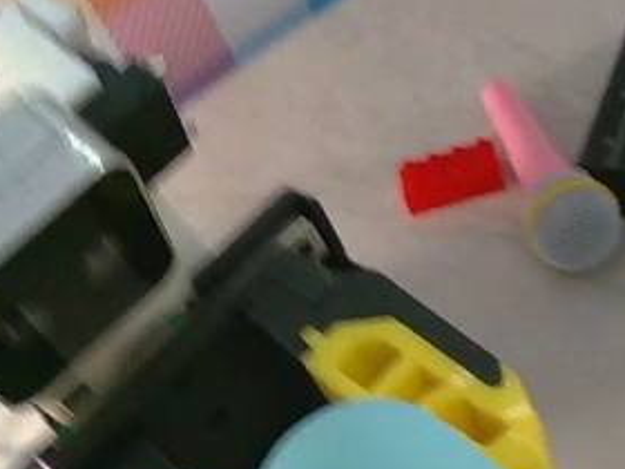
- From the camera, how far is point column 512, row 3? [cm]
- roughly 69 centimeters
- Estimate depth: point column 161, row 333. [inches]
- roughly 8 inches
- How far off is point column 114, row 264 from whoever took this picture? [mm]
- roughly 153 millimeters
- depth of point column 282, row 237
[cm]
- roughly 21 centimeters
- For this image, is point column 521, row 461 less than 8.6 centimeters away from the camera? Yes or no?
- no
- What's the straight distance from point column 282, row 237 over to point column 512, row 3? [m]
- roughly 0.54 meters
